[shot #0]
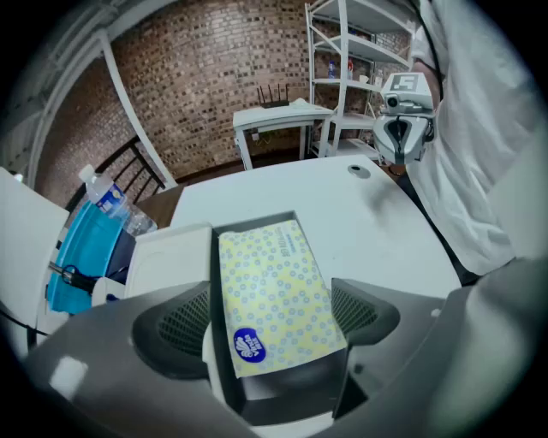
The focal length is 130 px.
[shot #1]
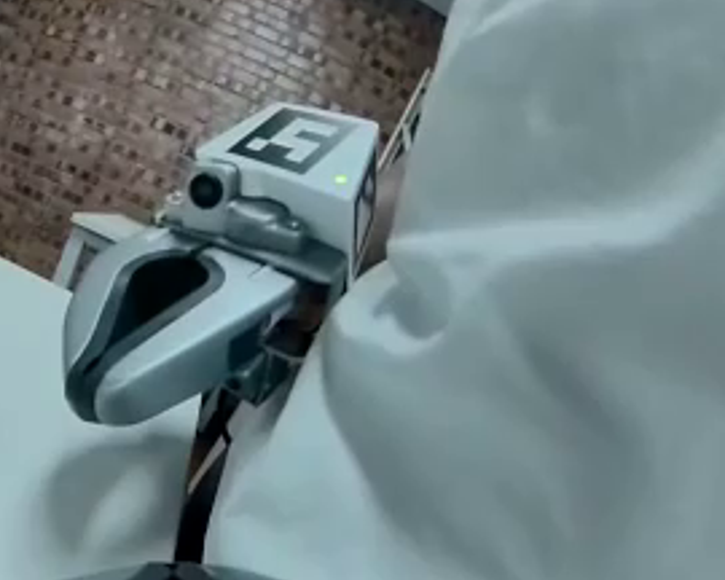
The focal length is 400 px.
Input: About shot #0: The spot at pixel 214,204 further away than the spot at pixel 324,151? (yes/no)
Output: No.
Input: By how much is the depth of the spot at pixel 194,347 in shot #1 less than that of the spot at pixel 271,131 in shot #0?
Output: 1398 mm.
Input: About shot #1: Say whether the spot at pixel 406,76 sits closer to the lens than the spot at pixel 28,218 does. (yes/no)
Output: No.
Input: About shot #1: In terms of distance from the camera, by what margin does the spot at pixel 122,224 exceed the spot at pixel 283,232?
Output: ~1094 mm.
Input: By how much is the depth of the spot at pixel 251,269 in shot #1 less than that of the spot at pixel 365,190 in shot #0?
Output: 115 mm.
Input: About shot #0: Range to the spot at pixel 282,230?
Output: ~138 mm.
